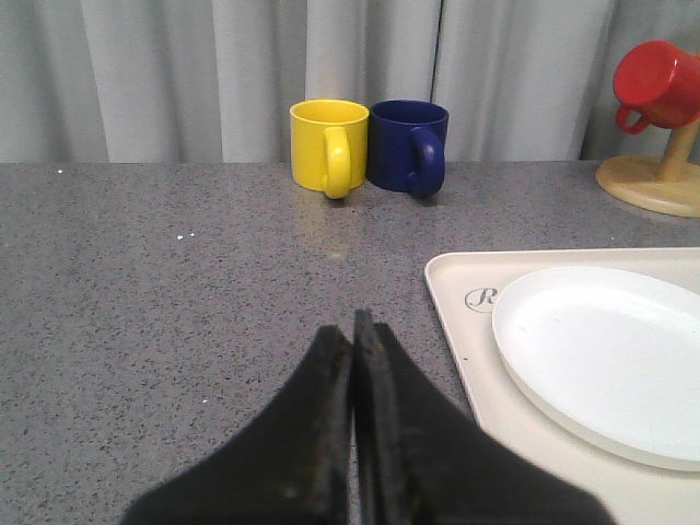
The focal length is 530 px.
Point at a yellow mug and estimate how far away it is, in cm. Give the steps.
Pixel: (329, 126)
Opposite edges: (291, 148), (366, 148)
Apparent span = 366 − 291 = 75 px
True span ≈ 8.4 cm
Distance = focal length × true span ÷ apparent span = 530 × 8.4 ÷ 75 = 59.4 cm
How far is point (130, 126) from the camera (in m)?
0.641
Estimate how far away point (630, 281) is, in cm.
42.8
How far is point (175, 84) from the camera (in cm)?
64.6
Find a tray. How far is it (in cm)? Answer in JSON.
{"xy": [642, 494], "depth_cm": 28.6}
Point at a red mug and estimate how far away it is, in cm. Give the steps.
Pixel: (657, 76)
Opposite edges: (656, 41), (656, 125)
Apparent span = 125 − 41 = 84 px
True span ≈ 8.1 cm
Distance = focal length × true span ÷ apparent span = 530 × 8.1 ÷ 84 = 51.1 cm
